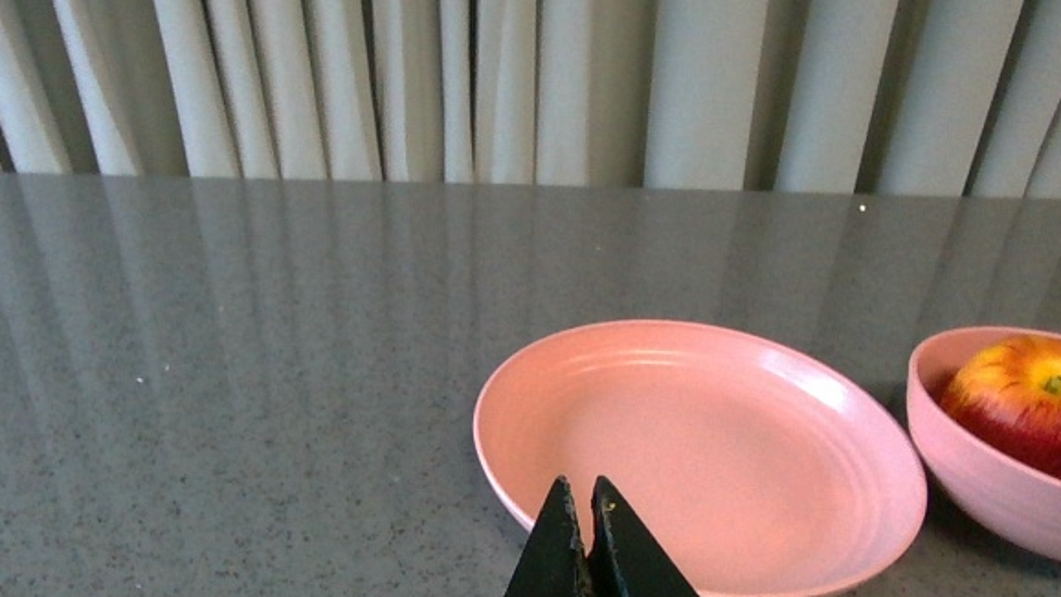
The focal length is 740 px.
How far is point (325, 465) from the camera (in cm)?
34.3
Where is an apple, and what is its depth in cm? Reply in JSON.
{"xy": [1021, 392], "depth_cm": 29.9}
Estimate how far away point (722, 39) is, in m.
0.631
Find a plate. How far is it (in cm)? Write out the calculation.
Position in the image: (771, 478)
Opposite edges: (497, 368), (908, 546)
Apparent span = sqrt((908 - 497)**2 + (546 - 368)**2) = 448 px
True span ~ 19.1 cm
Depth = focal length * true span / apparent span = 740 * 19.1 / 448 = 31.5 cm
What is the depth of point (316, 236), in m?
0.599
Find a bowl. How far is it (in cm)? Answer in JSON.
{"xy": [1025, 506], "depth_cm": 26.9}
